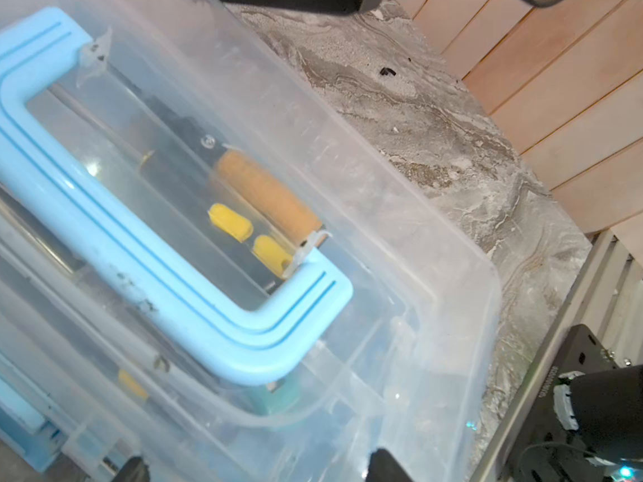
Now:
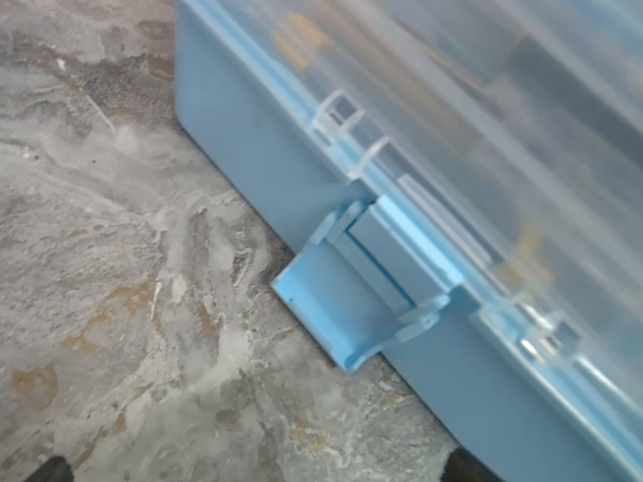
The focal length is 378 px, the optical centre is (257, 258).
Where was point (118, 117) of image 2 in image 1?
out of view
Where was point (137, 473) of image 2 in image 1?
out of view
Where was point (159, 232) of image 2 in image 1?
out of view
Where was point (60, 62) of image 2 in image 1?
out of view
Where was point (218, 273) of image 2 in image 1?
out of view
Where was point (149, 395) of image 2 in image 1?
out of view
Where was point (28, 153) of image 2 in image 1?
out of view
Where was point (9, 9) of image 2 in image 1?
out of view
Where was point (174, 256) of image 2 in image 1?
out of view
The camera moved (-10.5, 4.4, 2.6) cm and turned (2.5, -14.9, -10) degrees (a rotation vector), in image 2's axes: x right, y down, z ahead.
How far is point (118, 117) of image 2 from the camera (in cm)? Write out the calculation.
Same point in image 1: out of view, so can't triangulate
Depth ≈ 18.9 cm
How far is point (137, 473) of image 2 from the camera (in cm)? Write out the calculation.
Same point in image 1: out of view, so can't triangulate
Depth ≈ 13.4 cm
